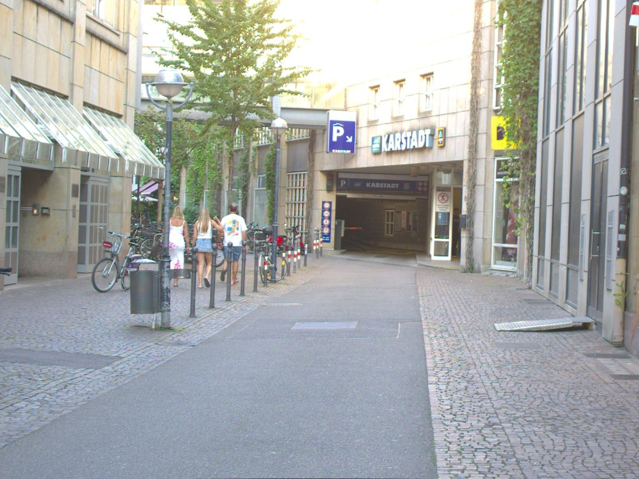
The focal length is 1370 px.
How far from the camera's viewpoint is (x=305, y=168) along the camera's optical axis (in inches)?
2275

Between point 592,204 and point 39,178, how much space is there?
13521 millimetres

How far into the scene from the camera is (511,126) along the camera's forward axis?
33.1 meters

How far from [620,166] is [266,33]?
2145 centimetres

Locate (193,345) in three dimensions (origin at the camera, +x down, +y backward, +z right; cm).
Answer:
(129, -1664, -153)

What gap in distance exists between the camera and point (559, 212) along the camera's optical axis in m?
25.9

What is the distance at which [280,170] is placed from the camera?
5878cm

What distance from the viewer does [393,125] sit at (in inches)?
1845

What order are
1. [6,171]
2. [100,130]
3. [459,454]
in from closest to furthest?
[459,454]
[6,171]
[100,130]

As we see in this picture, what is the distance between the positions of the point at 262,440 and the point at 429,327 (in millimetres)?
9829

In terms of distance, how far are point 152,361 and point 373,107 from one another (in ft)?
115

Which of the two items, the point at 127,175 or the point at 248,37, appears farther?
the point at 248,37

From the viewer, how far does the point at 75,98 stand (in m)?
28.6

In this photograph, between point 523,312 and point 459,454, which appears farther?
point 523,312

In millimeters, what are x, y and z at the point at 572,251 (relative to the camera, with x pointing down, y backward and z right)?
(193, -22975, 4229)

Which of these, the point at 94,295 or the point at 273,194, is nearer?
the point at 94,295

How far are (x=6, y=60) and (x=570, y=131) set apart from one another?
1022 cm

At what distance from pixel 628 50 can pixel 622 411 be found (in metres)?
7.22

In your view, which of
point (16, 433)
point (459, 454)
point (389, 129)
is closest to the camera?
point (459, 454)

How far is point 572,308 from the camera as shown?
22492 mm

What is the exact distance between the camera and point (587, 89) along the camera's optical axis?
22.1 m

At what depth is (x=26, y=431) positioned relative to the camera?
31.4 ft

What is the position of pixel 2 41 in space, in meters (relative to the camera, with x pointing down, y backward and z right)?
(-3.42, -23.70, -5.50)
